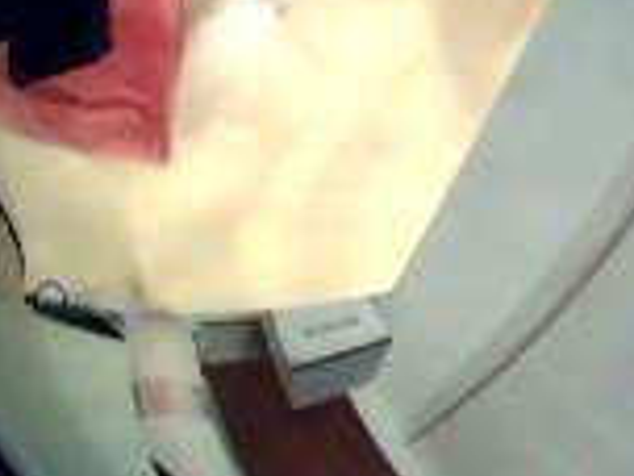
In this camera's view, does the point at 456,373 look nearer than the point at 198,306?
No

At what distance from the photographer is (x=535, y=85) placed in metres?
0.579

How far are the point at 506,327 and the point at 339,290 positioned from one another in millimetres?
652

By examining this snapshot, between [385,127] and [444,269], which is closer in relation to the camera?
[385,127]

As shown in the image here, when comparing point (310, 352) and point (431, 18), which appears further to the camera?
point (310, 352)

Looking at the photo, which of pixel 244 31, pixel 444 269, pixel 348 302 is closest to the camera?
pixel 244 31

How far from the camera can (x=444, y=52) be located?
0.766 ft

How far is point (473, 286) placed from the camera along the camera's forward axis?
36.19 inches

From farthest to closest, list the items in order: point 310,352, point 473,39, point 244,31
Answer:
1. point 310,352
2. point 473,39
3. point 244,31

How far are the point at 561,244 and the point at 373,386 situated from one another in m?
1.222

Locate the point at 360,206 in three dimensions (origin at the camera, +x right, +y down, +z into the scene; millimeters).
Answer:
(47, -34, 357)

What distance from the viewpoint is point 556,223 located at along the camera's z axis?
2.067 ft

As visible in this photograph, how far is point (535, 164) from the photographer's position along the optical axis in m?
0.642

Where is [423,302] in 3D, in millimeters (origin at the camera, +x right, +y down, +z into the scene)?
(362, 248, 1140)

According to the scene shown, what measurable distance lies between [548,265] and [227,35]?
83.4 cm

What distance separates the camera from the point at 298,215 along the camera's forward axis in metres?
0.340

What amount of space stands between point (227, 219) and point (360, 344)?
39.27 inches

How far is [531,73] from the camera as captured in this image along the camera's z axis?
1.897 ft

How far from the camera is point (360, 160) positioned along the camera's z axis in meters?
0.308

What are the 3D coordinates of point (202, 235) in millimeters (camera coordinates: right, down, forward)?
(-111, 3, 327)

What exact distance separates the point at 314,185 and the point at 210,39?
0.535 ft

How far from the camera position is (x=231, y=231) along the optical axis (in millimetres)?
332

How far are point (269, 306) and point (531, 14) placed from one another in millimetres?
481
